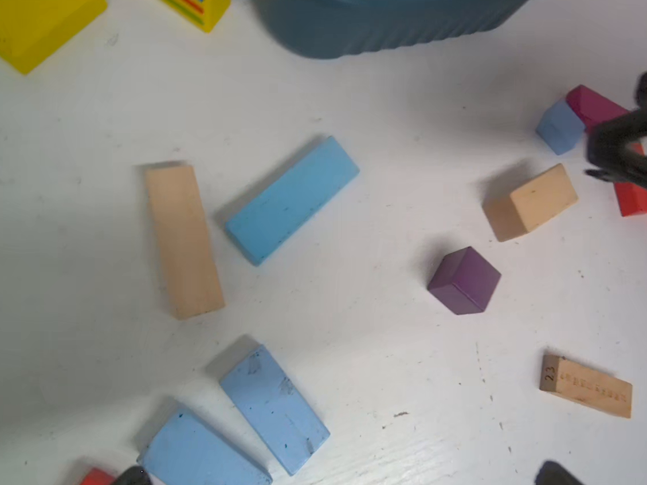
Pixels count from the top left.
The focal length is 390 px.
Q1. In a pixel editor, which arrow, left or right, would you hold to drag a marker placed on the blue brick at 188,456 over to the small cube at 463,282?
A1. Right.

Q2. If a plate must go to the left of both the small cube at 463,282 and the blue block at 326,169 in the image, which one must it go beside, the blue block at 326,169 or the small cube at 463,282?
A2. The blue block.

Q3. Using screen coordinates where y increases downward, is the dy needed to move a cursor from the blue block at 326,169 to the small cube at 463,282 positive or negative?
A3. Positive.

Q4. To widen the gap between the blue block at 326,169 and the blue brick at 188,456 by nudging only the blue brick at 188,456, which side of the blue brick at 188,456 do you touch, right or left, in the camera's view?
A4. Right.

